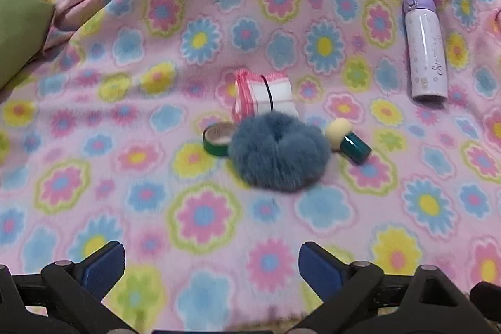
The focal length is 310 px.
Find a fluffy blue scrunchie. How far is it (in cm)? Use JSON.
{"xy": [277, 150], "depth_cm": 28.8}
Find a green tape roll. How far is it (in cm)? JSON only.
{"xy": [218, 138], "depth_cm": 34.8}
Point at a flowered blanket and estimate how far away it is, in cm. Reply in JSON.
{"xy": [144, 136], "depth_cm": 39.2}
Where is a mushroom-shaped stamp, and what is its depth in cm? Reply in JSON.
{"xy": [348, 140], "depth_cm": 31.7}
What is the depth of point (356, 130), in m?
0.364
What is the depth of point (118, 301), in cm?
22.9
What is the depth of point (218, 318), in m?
0.213
